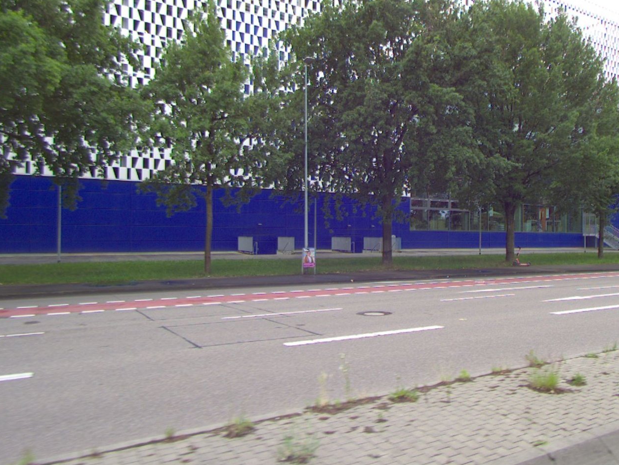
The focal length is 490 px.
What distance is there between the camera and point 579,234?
5624cm

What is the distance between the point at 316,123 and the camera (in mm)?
26618

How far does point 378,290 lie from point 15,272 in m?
14.4

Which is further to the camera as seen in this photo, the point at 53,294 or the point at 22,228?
the point at 22,228

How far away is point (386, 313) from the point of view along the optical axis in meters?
9.58

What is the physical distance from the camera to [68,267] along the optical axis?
2301 cm

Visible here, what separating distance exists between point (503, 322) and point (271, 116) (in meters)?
15.2

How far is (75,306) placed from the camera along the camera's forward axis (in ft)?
39.4

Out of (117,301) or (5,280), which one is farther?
(5,280)

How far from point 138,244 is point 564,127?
28.2 m

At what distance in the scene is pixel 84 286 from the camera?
17247 millimetres

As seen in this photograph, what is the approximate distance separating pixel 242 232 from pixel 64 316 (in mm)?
26232

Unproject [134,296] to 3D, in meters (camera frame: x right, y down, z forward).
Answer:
(-4.94, 1.74, 14.43)

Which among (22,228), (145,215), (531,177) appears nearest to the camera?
(531,177)

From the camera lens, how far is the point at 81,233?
1318 inches

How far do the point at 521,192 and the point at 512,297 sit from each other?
73.4ft

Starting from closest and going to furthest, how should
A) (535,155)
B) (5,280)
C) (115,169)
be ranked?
(5,280), (535,155), (115,169)

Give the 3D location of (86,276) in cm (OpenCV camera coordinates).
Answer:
(-875, 168, 2024)

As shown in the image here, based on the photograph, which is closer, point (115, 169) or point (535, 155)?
point (535, 155)

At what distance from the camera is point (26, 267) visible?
72.9ft

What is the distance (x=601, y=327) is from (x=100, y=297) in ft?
41.0

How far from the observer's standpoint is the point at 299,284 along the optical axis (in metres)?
17.8

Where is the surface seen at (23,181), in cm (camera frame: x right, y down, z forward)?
(-1761, -307, 3211)
